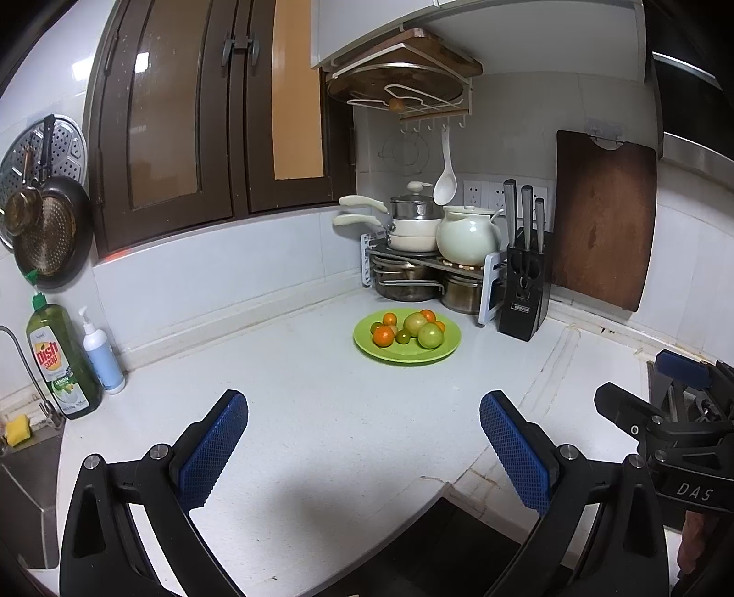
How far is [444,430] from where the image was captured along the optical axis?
1.162 feet

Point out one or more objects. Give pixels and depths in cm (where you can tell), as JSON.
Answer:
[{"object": "green plate", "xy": [441, 352], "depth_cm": 50.7}, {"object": "black knife block", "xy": [523, 294], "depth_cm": 52.9}, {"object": "white kettle", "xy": [468, 234], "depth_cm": 56.6}, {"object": "pot rack", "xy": [492, 286], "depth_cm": 60.7}, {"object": "hanging wooden board", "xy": [601, 221]}]

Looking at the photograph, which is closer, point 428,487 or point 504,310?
point 428,487

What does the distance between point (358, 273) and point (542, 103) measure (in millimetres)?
743

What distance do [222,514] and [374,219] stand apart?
0.725 metres

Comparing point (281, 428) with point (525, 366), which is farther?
point (525, 366)

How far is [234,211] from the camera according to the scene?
0.626 metres

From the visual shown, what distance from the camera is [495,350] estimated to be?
52.9cm

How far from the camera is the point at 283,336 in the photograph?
0.616 m

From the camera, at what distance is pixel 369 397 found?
428mm

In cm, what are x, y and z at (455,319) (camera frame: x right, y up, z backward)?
(22.4, -1.9, -66.4)

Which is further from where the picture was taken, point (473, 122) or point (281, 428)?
point (473, 122)

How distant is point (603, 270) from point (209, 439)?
74.6 centimetres

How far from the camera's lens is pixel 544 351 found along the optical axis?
507 mm

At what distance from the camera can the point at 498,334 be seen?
58.5 centimetres

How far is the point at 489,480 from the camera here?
0.881ft

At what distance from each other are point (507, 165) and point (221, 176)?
2.406 ft

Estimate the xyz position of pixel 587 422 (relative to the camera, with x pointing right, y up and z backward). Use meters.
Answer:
(0.350, -0.173, -0.313)
